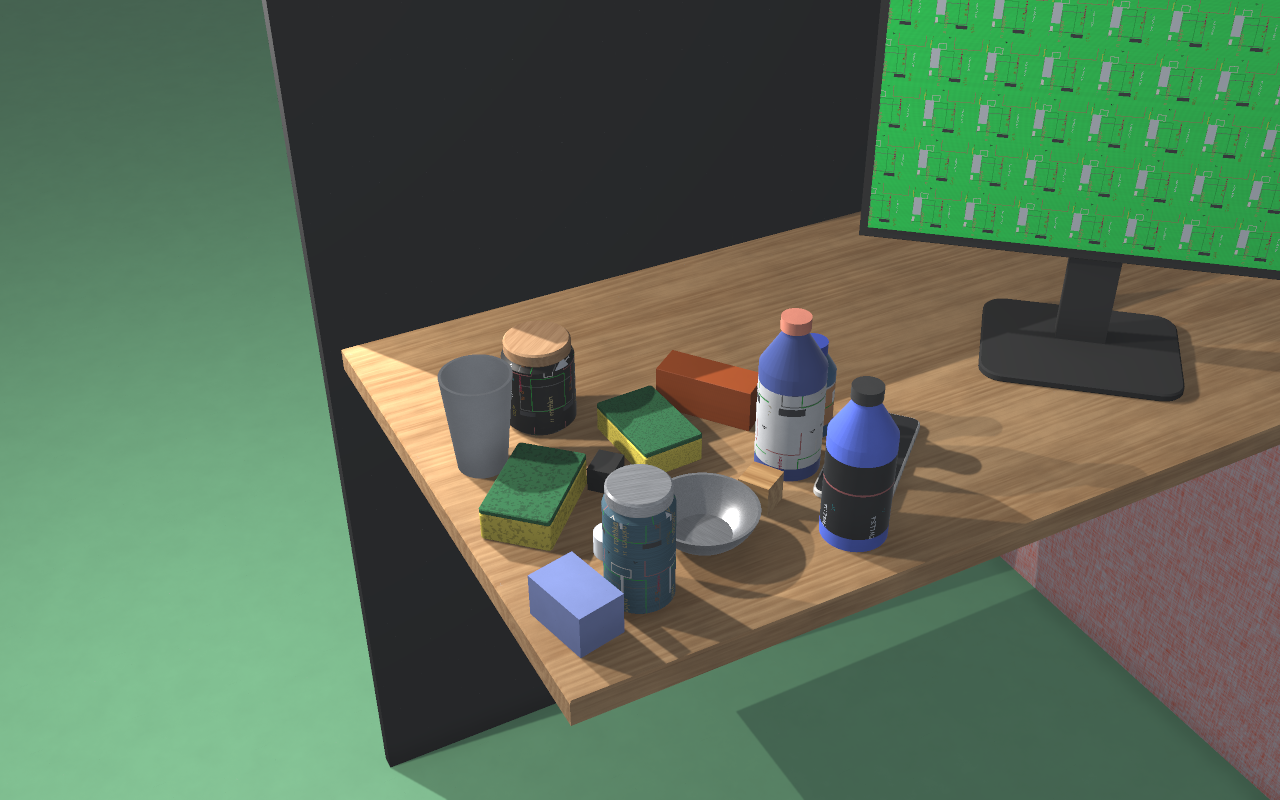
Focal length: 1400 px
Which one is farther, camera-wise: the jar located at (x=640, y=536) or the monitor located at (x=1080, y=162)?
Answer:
monitor
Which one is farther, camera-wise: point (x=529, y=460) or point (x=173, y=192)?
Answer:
point (x=173, y=192)
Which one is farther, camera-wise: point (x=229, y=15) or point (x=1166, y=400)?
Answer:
point (x=229, y=15)
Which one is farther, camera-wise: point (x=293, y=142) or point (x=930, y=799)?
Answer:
point (x=930, y=799)
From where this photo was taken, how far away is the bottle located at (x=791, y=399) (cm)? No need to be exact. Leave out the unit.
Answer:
135
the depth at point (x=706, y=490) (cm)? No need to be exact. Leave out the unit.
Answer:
136
